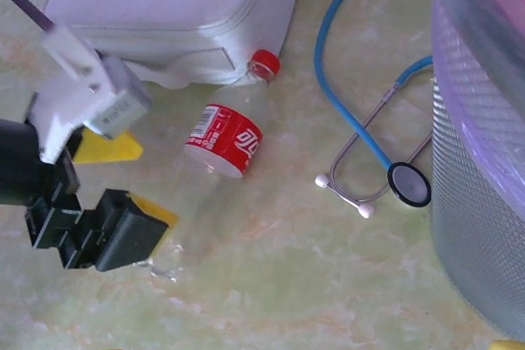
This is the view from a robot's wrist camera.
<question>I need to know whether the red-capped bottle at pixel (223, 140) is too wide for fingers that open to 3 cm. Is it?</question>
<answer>yes</answer>
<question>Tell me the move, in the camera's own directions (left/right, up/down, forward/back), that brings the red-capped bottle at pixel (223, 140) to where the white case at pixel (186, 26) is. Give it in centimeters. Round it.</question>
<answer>4 cm to the left, 11 cm up and 1 cm forward</answer>
